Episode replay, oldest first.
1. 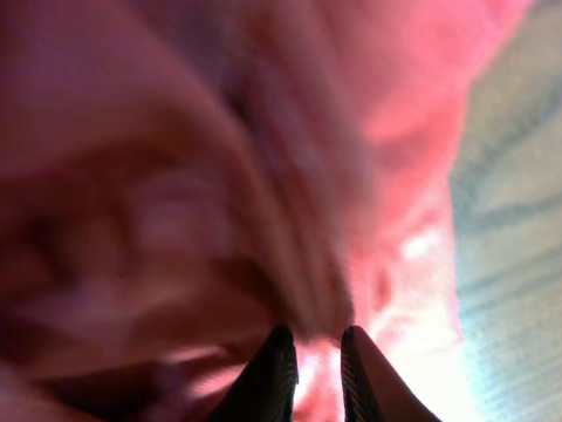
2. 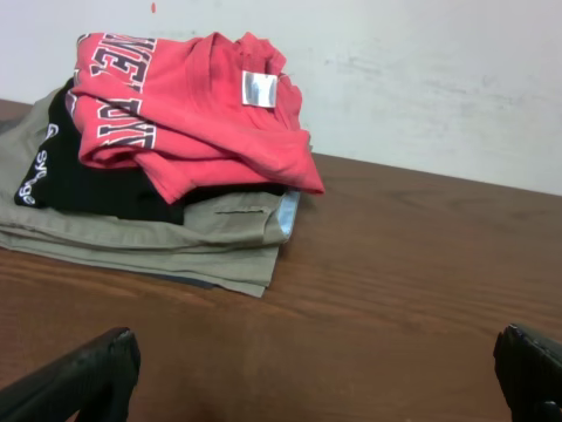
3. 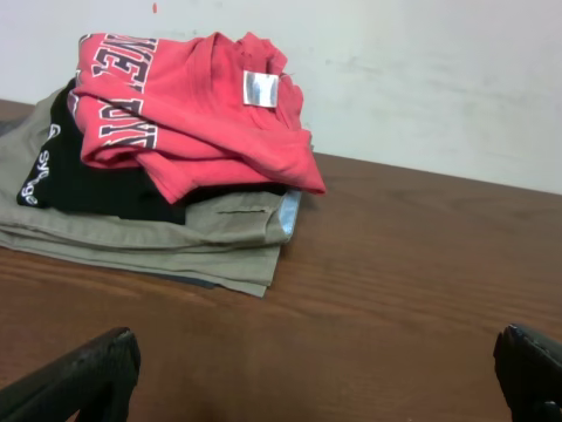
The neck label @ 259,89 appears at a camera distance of 37.8 cm.
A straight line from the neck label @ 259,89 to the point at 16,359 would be 28.7 cm long.
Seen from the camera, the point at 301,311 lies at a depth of 32.3 cm.
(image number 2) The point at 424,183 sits 57.1 cm from the camera.
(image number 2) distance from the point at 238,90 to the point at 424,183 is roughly 33.7 cm
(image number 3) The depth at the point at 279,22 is 51.2 cm.
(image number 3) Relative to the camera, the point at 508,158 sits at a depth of 58.1 cm.
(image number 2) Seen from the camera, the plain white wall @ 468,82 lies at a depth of 52.8 cm.
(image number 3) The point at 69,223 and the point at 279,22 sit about 36.6 cm from each other.
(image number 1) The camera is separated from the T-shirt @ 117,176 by 10.7 cm.
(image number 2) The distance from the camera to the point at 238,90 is 37.5 cm.
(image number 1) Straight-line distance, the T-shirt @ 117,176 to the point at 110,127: 1.3 cm.
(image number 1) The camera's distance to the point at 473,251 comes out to 13.0 cm.
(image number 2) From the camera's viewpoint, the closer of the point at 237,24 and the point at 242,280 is the point at 242,280.
